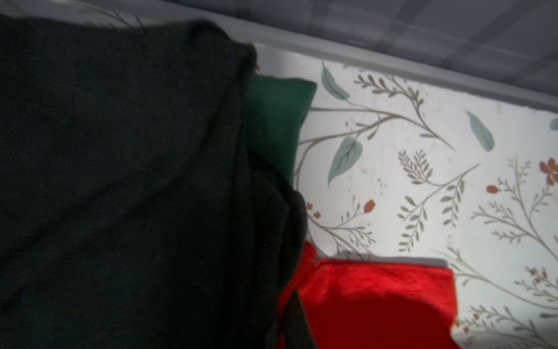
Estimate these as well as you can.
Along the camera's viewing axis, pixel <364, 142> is 12.8 cm out.
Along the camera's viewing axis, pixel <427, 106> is 13.5 cm out.
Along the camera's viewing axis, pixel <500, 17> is 12.2 cm out.
